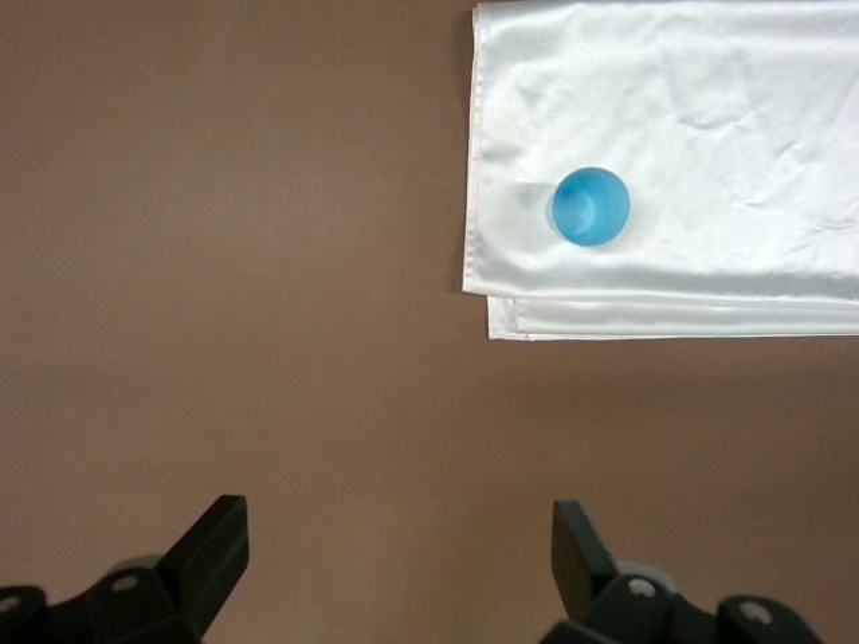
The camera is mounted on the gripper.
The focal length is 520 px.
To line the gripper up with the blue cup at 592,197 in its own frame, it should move 17.1 cm right and 16.2 cm up.
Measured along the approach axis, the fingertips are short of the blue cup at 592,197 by 37.8 cm.
